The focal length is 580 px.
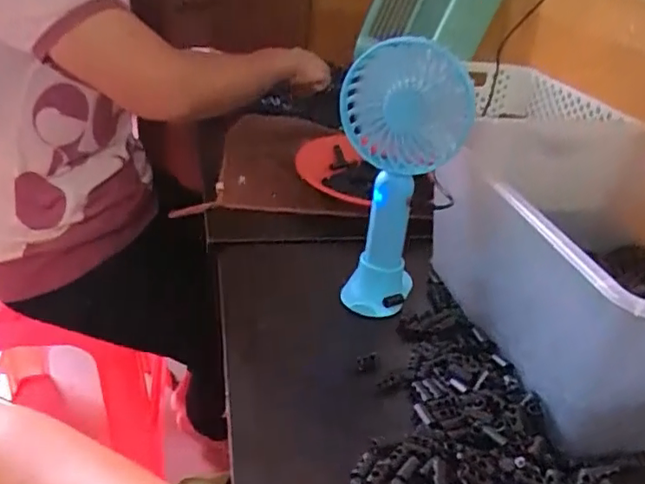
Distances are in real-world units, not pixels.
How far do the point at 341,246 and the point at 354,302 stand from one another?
0.431ft

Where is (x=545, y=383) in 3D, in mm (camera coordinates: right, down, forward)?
(151, 96, 392)

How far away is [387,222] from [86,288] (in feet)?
1.695

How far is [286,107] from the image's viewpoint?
3.355 ft

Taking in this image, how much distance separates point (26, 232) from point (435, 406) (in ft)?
2.043

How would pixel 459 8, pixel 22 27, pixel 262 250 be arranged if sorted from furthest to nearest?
1. pixel 459 8
2. pixel 22 27
3. pixel 262 250

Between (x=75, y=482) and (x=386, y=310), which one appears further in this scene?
(x=386, y=310)

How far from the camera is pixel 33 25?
0.688 metres

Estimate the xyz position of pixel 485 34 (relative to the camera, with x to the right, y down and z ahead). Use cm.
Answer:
(30.5, -38.7, 108.1)

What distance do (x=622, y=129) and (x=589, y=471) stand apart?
0.411 meters

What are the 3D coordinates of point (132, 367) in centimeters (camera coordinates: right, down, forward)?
(-34.4, 22.6, 104.8)

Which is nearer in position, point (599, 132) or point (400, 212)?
point (400, 212)

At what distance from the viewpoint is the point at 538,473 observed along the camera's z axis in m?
0.350

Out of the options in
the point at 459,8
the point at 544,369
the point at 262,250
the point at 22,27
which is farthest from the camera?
the point at 459,8

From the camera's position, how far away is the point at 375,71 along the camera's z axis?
0.472 metres

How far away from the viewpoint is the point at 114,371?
103.4cm

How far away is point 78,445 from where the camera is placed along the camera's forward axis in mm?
277

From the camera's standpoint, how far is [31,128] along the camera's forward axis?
0.695 meters

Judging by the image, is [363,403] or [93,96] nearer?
[363,403]

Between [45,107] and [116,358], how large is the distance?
47.5 cm

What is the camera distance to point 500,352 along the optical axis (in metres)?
0.437

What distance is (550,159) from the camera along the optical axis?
0.630 m

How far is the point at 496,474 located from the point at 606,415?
0.253 feet
